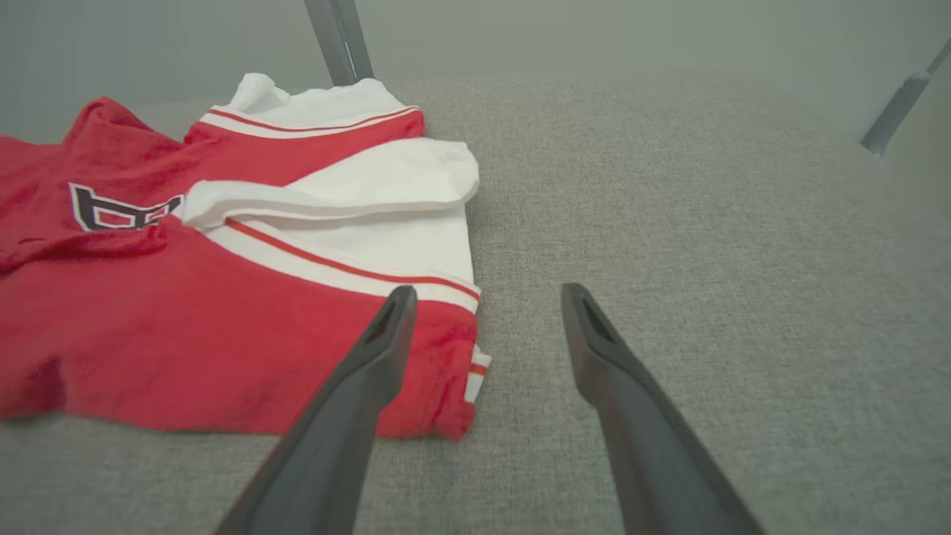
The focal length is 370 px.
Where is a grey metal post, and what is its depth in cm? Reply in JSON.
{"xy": [339, 40], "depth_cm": 54.7}
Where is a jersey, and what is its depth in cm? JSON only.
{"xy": [148, 319], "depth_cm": 15.4}
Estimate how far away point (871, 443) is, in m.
0.12
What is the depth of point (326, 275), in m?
0.17
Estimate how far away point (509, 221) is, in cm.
19.4
